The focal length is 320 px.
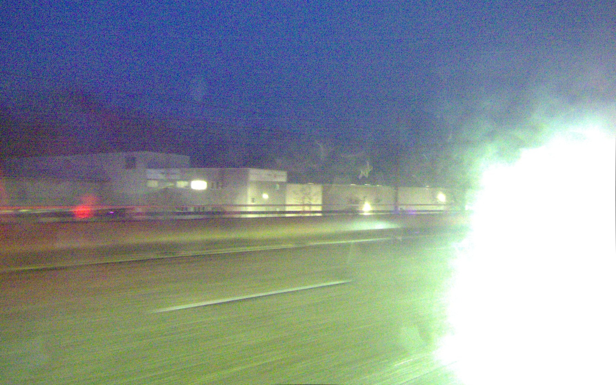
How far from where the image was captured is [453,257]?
760 cm

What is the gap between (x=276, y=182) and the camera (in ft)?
167

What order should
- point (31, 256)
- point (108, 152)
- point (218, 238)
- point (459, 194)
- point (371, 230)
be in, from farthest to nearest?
point (108, 152) → point (459, 194) → point (371, 230) → point (218, 238) → point (31, 256)

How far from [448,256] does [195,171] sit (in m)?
47.4

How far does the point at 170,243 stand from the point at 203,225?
86cm

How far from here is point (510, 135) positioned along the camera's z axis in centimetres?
2368

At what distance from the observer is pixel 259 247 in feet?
27.0

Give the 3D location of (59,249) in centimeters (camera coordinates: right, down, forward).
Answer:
(-496, 104, 624)

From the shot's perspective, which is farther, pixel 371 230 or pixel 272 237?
pixel 371 230

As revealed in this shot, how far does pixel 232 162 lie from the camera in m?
46.0

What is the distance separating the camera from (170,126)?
13.3 meters

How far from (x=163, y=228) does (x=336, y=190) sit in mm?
47662

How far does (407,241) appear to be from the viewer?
32.1 ft

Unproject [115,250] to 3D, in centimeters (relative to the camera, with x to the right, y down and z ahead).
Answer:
(-413, 113, 671)

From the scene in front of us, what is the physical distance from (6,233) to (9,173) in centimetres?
6012

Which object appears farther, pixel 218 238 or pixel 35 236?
pixel 218 238

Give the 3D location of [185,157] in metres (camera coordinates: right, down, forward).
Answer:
(-25.47, -7.40, 64.35)

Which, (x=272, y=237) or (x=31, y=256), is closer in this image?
(x=31, y=256)

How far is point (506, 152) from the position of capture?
2377 centimetres

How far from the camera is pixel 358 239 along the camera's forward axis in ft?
32.9

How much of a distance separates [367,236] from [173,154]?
59896 mm

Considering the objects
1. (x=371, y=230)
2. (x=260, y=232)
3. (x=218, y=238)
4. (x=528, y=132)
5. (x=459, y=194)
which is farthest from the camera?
(x=459, y=194)

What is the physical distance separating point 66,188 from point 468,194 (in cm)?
6667
